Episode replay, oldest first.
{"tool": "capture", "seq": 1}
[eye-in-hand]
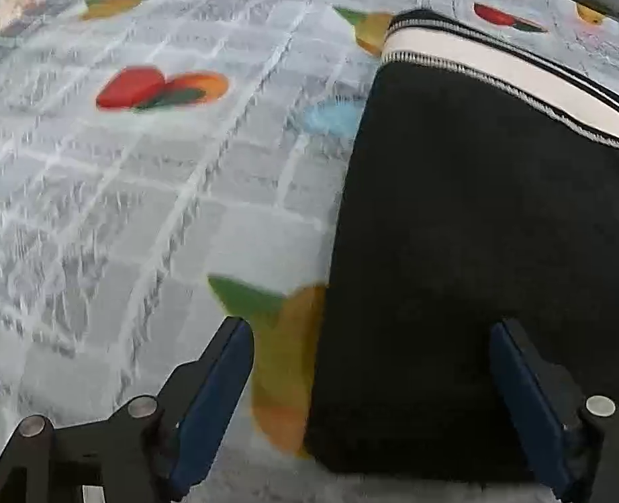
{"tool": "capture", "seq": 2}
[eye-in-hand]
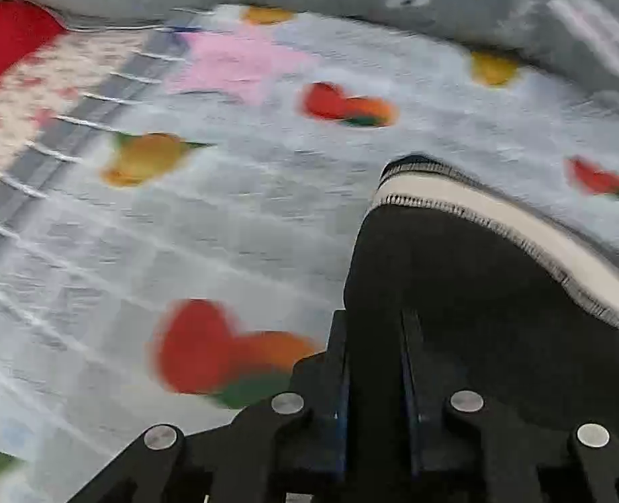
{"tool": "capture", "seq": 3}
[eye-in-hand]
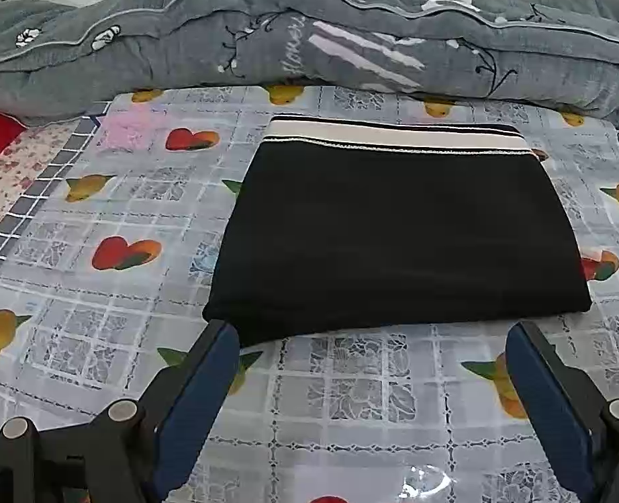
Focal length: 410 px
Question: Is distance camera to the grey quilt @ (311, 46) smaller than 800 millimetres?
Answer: Yes.

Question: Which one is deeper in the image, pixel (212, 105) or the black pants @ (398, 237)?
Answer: Pixel (212, 105).

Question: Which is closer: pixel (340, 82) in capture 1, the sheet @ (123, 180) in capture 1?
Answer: The sheet @ (123, 180) in capture 1.

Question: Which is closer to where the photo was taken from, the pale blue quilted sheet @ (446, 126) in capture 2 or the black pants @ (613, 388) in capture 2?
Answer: The black pants.

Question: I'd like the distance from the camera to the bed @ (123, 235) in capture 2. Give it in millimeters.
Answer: About 228 millimetres.

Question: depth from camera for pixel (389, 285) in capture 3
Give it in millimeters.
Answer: About 320 millimetres.

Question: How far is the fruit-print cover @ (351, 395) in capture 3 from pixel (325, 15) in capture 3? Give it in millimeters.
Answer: About 540 millimetres.

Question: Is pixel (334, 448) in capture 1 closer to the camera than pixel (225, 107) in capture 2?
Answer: Yes.

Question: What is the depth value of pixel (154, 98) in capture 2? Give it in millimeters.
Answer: About 319 millimetres.

